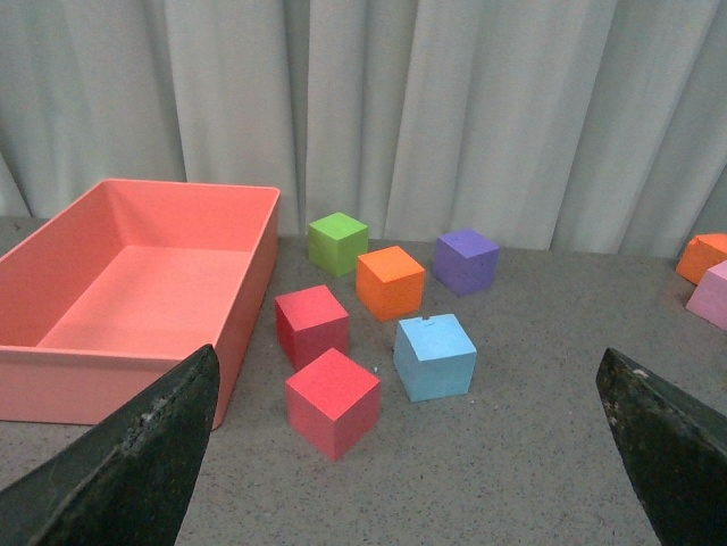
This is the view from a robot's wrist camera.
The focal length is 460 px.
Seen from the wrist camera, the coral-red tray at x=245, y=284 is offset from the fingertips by 12.7 centimetres to the left.
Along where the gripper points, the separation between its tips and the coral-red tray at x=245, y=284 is 31.1 centimetres.
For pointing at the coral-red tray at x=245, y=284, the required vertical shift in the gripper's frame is down.
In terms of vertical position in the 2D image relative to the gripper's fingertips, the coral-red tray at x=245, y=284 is further up.
